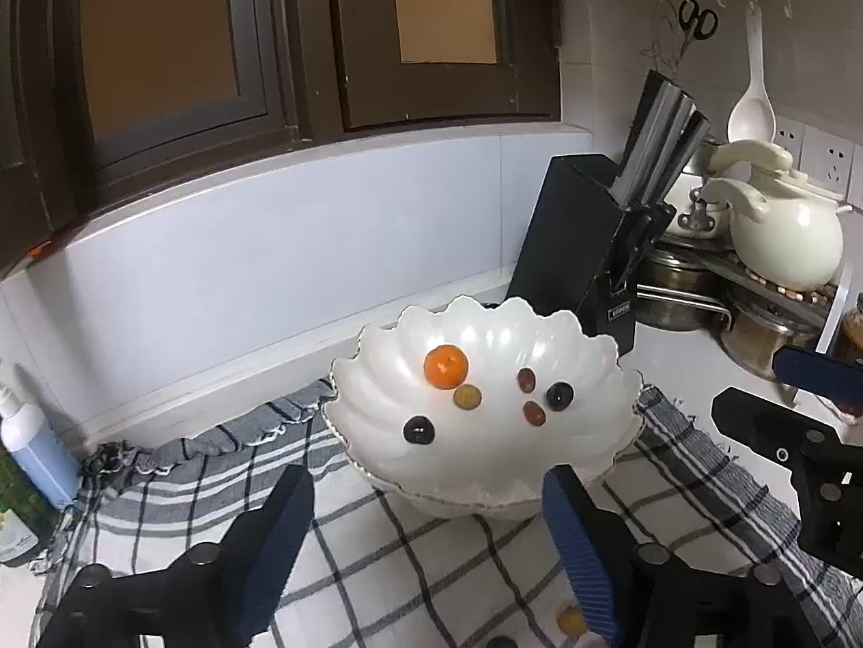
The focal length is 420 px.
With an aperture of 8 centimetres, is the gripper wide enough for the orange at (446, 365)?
yes
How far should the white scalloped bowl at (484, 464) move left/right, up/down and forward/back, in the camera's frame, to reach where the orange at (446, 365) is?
3.2 centimetres to the left, 8.8 centimetres up and 6.5 centimetres forward
